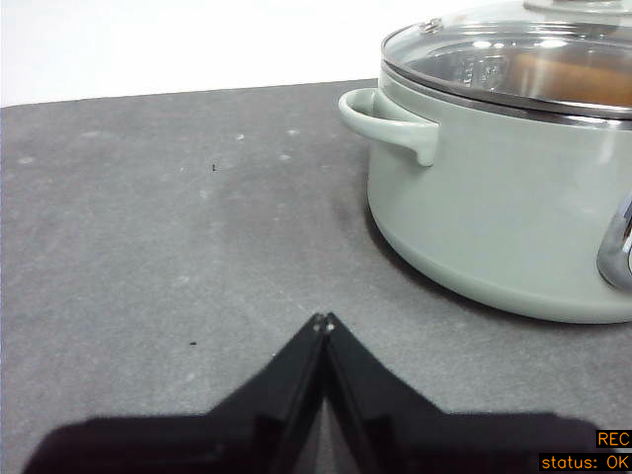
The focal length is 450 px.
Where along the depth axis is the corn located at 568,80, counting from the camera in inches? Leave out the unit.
14.3

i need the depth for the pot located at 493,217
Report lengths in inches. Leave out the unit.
9.4

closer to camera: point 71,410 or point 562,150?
point 562,150

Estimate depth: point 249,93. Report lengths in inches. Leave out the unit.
26.9

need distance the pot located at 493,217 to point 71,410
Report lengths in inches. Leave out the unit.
9.8

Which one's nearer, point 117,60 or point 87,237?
point 87,237

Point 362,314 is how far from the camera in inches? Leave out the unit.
11.7

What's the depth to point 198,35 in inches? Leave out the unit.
26.4

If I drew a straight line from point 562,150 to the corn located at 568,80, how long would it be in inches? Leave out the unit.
7.8

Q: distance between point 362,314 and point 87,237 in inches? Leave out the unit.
9.6

